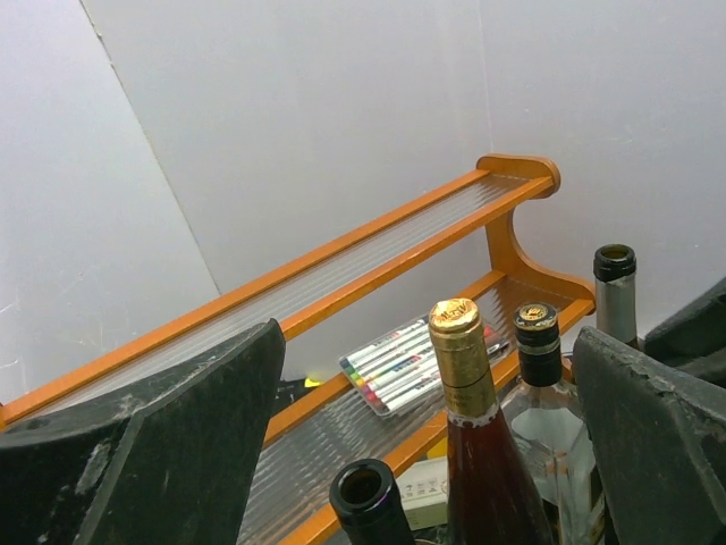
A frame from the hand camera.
**Question:** Are my finger tips less than 43 cm off from the dark bottle seen at <616, 263>?
**Answer:** Yes

